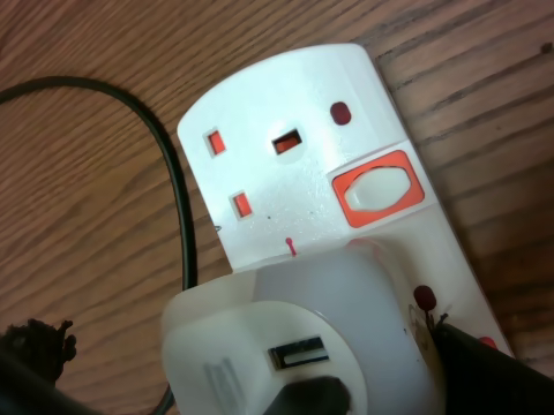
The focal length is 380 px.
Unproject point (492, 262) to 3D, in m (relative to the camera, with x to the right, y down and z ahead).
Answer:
(0.065, 0.017, 0.118)

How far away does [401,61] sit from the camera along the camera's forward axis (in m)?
0.122

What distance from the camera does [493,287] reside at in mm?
119

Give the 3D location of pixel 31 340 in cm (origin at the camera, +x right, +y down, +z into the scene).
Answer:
(-5.4, 2.9, 7.7)

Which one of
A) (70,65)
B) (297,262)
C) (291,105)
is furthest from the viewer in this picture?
(70,65)

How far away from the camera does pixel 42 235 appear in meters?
0.200

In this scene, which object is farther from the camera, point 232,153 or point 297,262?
point 232,153

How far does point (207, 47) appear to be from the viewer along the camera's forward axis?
0.485 feet

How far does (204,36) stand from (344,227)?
0.097 metres

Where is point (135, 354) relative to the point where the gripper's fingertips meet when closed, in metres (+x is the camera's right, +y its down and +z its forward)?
(-0.062, 0.039, 0.086)

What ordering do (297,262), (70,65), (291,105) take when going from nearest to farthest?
(297,262) < (291,105) < (70,65)

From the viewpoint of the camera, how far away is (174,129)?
0.517 feet

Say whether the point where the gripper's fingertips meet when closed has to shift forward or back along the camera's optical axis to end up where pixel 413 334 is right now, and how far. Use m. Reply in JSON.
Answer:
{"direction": "back", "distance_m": 0.018}

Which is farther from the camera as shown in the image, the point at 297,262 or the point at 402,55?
the point at 402,55

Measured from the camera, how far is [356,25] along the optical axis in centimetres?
12.6

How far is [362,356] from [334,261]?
2.0 centimetres

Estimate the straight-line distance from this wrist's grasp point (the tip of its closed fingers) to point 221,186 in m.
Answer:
0.051

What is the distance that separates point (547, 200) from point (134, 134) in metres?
0.155

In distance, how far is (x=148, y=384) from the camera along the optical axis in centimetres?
17.9

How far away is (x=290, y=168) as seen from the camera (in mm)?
112

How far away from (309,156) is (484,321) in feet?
0.210

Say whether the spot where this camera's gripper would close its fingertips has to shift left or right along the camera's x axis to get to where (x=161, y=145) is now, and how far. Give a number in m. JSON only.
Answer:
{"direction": "left", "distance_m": 0.042}

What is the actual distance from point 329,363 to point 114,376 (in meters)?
0.156

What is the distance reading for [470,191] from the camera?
0.118 metres

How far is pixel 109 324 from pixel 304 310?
0.480 feet

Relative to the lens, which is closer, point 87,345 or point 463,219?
point 463,219

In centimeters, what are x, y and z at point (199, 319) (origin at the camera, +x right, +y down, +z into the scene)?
(-1.9, 2.8, 9.1)
